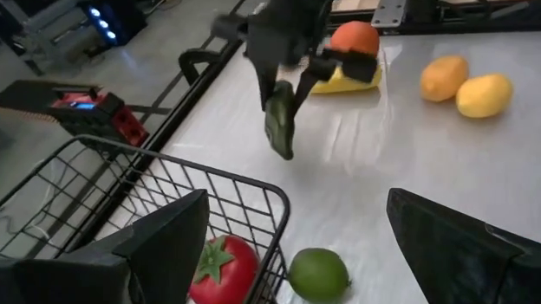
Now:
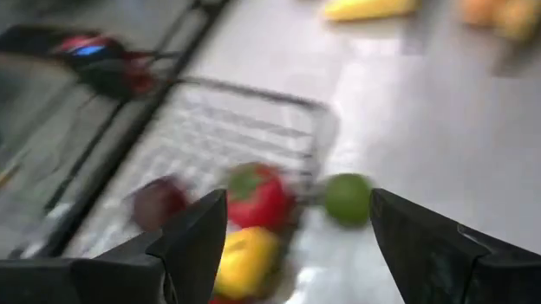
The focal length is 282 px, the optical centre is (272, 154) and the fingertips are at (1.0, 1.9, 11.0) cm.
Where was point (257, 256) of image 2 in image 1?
out of view
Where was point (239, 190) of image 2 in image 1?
[207, 267]
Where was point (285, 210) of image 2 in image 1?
[254, 289]
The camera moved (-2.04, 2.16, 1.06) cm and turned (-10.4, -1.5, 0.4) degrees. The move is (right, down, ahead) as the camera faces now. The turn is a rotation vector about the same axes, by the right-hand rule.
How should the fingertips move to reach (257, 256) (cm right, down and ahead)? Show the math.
In image 1: out of view, so can't triangulate
Depth by eye ≈ 20.8 cm
Right of the camera = (x − centre x) × depth ÷ focal length = (257 − 272) × 20.8 ÷ 282 = -1.1 cm
Down from the camera = (y − centre y) × depth ÷ focal length = (256 − 154) × 20.8 ÷ 282 = 7.5 cm
Offset = (right, down, depth) − fingertips = (-1.1, 7.5, 20.8) − (1.0, 1.9, 11.0) = (-2.1, 5.6, 9.8) cm
Is that point where the fingertips would close? no
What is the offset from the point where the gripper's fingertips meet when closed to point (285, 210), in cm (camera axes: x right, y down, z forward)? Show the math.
In image 1: (254, 289)
Lens distortion: small
With the camera's turn undone = (254, 289) rotated by (10.4, 1.5, -0.4) degrees = (263, 230)
Disparity in x = 263 − 285 = -22 px
Pixels from centre = 263 − 272 = -9 px
Depth = (focal length × move right − pixels from centre × move ahead) ÷ disparity = (282 × (-2.04) − (-9) × 1.06) ÷ (-22) = (-575.28 − (-9.54)) ÷ (-22) = -565.74 ÷ (-22) = 25.7 cm
Right of the camera = (x − centre x) × depth ÷ focal length = (285 − 272) × 25.7 ÷ 282 = 1.2 cm
Down from the camera = (y − centre y) × depth ÷ focal length = (210 − 154) × 25.7 ÷ 282 = 5.1 cm
Offset = (right, down, depth) − fingertips = (1.2, 5.1, 25.7) − (1.0, 1.9, 11.0) = (0.2, 3.2, 14.7) cm
Is that point where the fingertips would close? no
